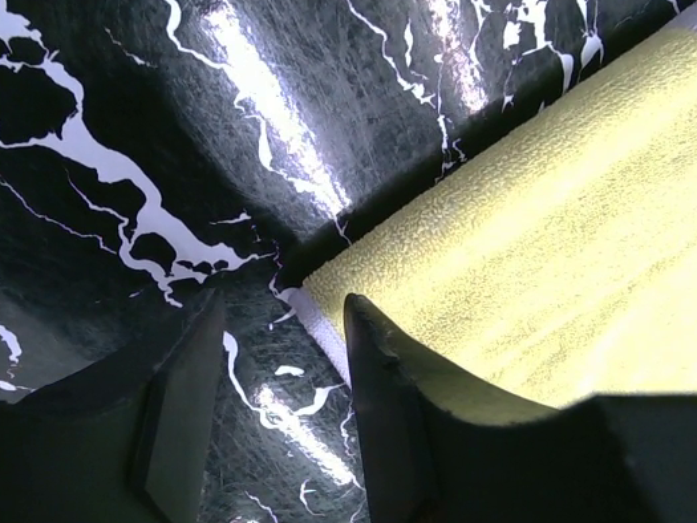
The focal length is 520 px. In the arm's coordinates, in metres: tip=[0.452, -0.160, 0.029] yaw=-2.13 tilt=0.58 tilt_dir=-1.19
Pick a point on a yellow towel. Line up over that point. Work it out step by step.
Yellow towel: at (551, 267)
Spot straight below the gripper: (266, 283)
Offset right in the picture ≈ 0.110 m
Offset up in the picture ≈ -0.008 m (as if seen from straight overhead; perspective puts the point's pixel above the landing spot)
Picture right, in the arm's axes = (cos(yaw), sin(yaw)) = (cos(-2.13), sin(-2.13)) = (-0.531, -0.848)
Picture up, in the arm's axes = (-sin(yaw), cos(yaw)) = (0.848, -0.531)
Move = offset right × picture right + offset up × picture up = 0.110 × (-0.531, -0.848) + (-0.008) × (0.848, -0.531) = (-0.065, -0.089) m
Target = tip + move = (0.452, -0.160) + (-0.065, -0.089) = (0.387, -0.249) m
Distance to move = √((-0.065)² + (-0.089)²) = 0.110 m
Lined up before the move (within 0.02 m)? 0.110 ≥ 0.02, so no
